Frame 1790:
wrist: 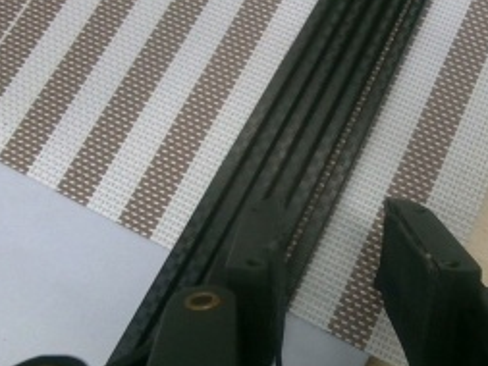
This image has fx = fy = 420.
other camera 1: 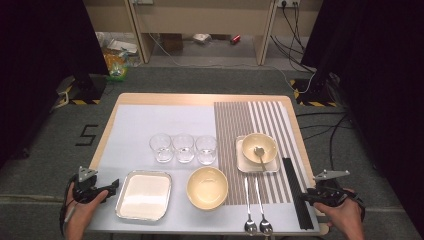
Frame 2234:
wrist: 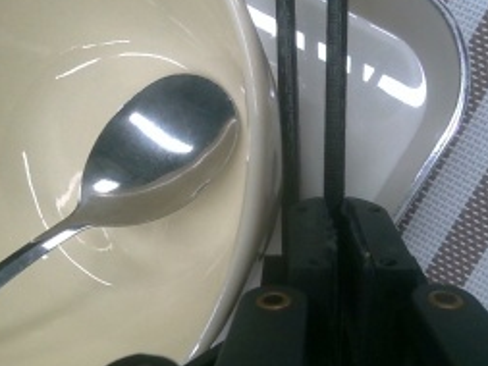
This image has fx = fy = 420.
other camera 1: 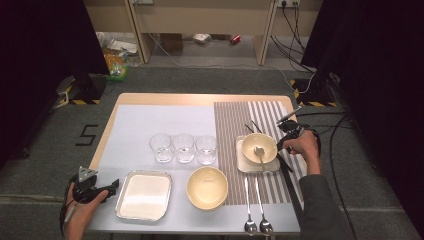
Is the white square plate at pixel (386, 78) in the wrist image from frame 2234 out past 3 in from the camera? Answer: Yep
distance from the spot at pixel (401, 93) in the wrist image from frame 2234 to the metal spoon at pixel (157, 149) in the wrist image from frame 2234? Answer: Straight line: 2.8 in.
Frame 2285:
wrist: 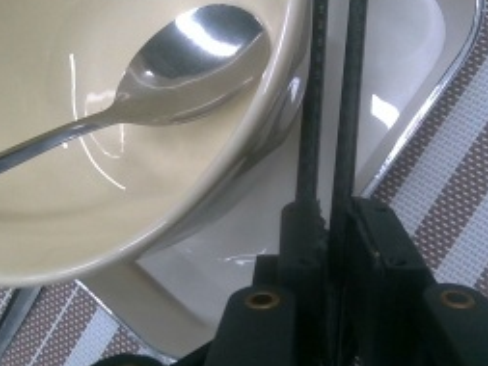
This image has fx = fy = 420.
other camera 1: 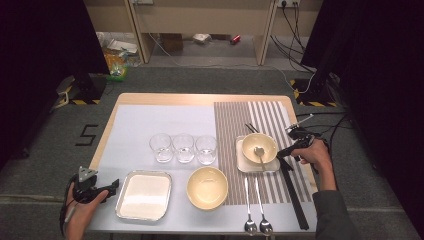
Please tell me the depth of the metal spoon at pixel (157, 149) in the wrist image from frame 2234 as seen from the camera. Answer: Approximately 4.5 in.
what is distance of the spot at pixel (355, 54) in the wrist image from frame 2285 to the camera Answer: It's 4.8 in away.
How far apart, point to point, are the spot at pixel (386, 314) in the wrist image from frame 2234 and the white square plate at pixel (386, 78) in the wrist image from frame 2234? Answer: Roughly 3.1 in in a straight line.
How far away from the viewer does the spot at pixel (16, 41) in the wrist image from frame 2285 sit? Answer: Roughly 5.7 in.
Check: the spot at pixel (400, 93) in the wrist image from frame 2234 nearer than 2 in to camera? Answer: Nope
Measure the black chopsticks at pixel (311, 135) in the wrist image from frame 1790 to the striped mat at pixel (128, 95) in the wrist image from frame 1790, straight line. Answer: ~2.4 in
